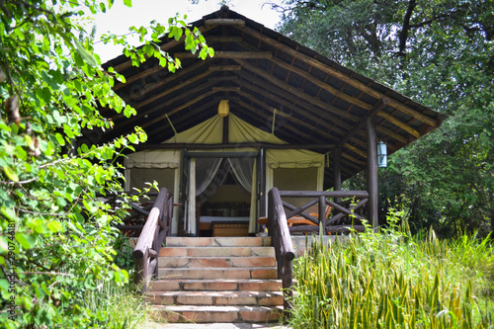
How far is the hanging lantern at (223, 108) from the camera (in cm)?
835.2
